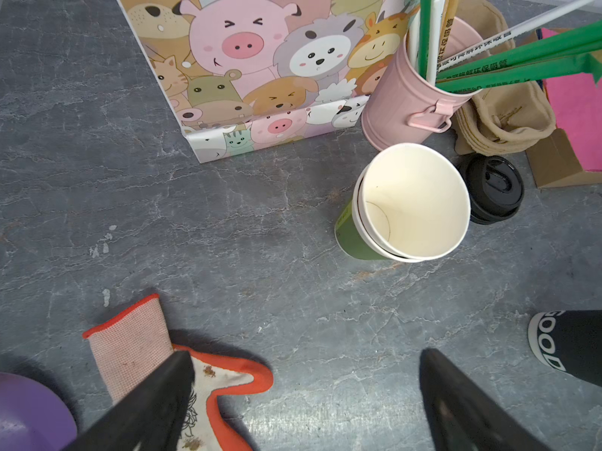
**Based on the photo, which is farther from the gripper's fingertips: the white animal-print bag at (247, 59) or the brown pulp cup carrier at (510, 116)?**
the brown pulp cup carrier

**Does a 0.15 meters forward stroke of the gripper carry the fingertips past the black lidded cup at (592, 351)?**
yes

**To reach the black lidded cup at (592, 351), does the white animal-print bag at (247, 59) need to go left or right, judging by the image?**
right

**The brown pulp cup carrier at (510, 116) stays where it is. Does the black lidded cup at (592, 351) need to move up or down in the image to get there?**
up

